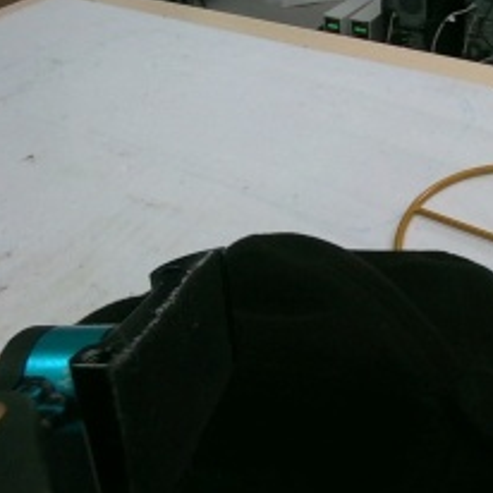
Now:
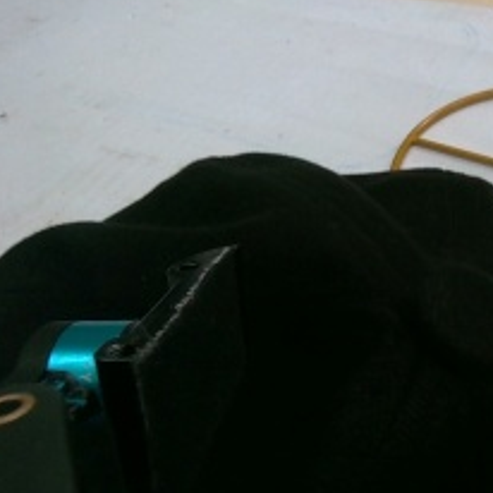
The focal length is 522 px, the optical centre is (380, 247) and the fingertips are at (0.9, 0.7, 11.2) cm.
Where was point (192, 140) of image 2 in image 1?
[214, 194]
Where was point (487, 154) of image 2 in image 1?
[480, 227]
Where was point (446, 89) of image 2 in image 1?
[444, 162]
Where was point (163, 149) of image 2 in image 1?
[187, 201]
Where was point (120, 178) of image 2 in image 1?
[147, 227]
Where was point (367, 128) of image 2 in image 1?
[374, 194]
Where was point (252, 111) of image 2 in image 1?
[269, 170]
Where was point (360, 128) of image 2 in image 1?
[368, 193]
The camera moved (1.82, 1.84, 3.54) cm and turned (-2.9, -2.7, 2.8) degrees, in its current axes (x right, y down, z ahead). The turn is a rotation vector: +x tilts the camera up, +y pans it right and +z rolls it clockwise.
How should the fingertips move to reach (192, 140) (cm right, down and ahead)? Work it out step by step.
In image 1: (214, 194)
Lens distortion: small
Corrected for the turn = (214, 194) rotated by (2.9, 2.7, -2.8) degrees = (237, 176)
Parallax in x = 237 - 192 = 45 px
Pixels from centre = 237 - 380 = -143 px
Depth = (focal length · move right - pixels from centre · move ahead) / parallax = (522 · 1.82 - (-143) · 3.54) / 45 = (950.04 - (-506.22)) / 45 = 1456.26 / 45 = 32.4 cm
Right of the camera = (x - centre x) · depth / focal length = (192 - 380) · 32.4 / 522 = -11.7 cm
Down from the camera = (y - centre y) · depth / focal length = (140 - 247) · 32.4 / 522 = -6.6 cm
From the fingertips = (right, down, depth) - fingertips = (-11.7, -6.6, 32.4) - (0.9, 0.7, 11.2) = (-12.6, -7.3, 21.2) cm
Between the fingers? no
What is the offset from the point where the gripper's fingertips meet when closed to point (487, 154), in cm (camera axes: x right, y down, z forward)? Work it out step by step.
In image 1: (480, 227)
Lens distortion: small
Corrected for the turn = (480, 227) rotated by (2.9, 2.7, -2.8) degrees = (504, 195)
Parallax in y = 195 - 154 = 41 px
Pixels from centre = 195 - 247 = -52 px
Depth = (focal length · move down - pixels from centre · move ahead) / parallax = (522 · 1.84 - (-52) · 3.54) / 41 = (960.48 - (-184.08)) / 41 = 1144.56 / 41 = 27.9 cm
Right of the camera = (x - centre x) · depth / focal length = (487 - 380) · 27.9 / 522 = 5.7 cm
Down from the camera = (y - centre y) · depth / focal length = (154 - 247) · 27.9 / 522 = -5.0 cm
From the fingertips = (right, down, depth) - fingertips = (5.7, -5.0, 27.9) - (0.9, 0.7, 11.2) = (4.8, -5.7, 16.7) cm
Between the fingers? no
